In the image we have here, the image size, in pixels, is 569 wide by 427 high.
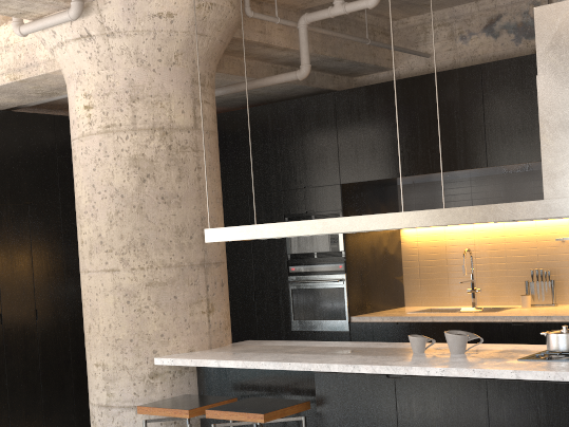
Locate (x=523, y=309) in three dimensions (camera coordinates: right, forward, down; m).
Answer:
(2.09, 8.24, 0.84)

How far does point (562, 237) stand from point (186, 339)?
3.77m

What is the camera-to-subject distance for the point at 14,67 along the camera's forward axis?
7103mm

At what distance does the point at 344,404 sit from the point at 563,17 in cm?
238

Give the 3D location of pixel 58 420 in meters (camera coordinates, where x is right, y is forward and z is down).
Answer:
(-2.10, 8.58, 1.92)

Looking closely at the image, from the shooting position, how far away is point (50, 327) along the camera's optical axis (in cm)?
860

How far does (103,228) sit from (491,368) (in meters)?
2.94

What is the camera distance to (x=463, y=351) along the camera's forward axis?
5.41m

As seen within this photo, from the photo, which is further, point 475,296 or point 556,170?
point 475,296

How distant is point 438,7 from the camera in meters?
9.05

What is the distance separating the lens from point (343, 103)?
8590 mm

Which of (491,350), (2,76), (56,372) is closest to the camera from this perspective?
(491,350)

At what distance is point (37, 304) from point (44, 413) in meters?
1.00

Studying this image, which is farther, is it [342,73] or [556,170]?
[342,73]

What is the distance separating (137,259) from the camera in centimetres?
639

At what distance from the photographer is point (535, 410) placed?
4.60 m

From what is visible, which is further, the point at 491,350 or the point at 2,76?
the point at 2,76

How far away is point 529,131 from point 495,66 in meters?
0.62

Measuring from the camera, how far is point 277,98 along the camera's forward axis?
976 centimetres

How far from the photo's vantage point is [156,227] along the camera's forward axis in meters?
6.41

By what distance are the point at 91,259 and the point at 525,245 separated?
4.11 metres

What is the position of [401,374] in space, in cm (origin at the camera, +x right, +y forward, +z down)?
(64, 511, 88)

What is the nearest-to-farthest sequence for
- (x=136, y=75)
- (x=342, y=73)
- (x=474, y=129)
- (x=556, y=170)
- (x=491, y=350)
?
1. (x=556, y=170)
2. (x=491, y=350)
3. (x=136, y=75)
4. (x=474, y=129)
5. (x=342, y=73)
